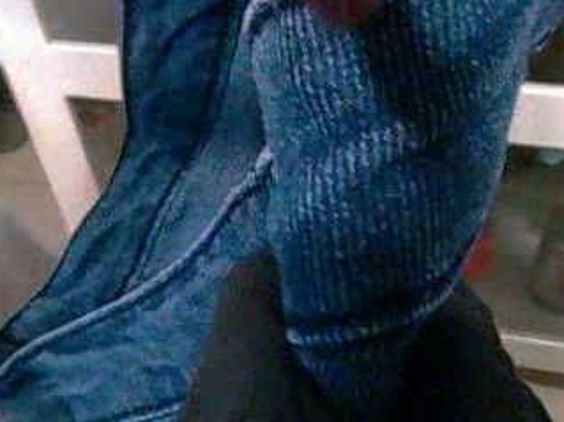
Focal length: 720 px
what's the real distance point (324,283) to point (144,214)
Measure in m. approximately 0.13 metres
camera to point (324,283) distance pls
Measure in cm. approximately 6 centimetres
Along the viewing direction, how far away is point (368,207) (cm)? approximately 6 centimetres
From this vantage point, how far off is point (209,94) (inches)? approximately 7 inches
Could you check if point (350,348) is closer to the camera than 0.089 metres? yes
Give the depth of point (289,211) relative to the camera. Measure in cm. approximately 6 centimetres
